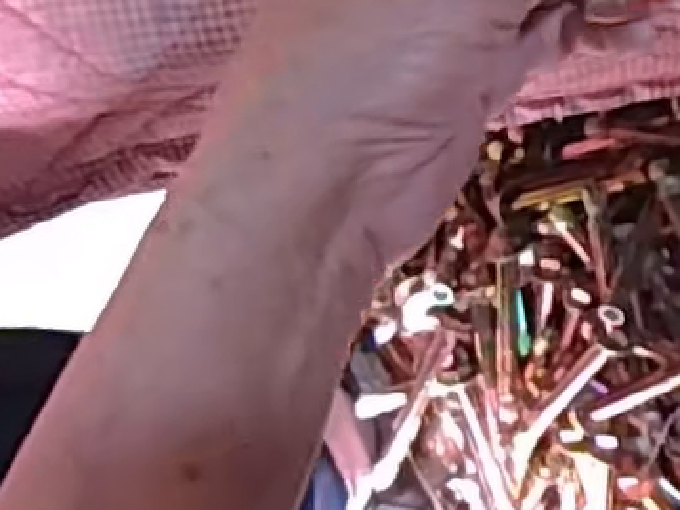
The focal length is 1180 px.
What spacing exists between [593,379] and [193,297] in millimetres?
401

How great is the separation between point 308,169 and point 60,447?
0.258ft

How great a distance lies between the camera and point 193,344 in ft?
0.859

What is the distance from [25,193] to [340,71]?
0.198 m

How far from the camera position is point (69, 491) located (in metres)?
0.267

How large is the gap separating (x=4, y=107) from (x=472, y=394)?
0.381 metres

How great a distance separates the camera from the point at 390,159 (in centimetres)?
26.5

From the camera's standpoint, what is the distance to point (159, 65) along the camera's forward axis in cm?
36.1

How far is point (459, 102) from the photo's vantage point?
264mm

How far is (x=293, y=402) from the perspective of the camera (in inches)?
10.81

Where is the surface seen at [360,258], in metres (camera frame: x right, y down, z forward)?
(0.005, 0.001, 0.277)

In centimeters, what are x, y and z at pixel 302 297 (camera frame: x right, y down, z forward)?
(-0.7, 0.9, 26.9)

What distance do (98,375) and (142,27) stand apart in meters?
0.122

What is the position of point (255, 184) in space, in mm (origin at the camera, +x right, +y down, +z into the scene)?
(-17, -15, 260)

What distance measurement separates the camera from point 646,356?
1.939ft

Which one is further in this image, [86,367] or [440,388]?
[440,388]

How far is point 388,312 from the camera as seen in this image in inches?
29.26

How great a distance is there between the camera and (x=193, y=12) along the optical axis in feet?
1.146

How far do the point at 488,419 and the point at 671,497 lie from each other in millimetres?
111
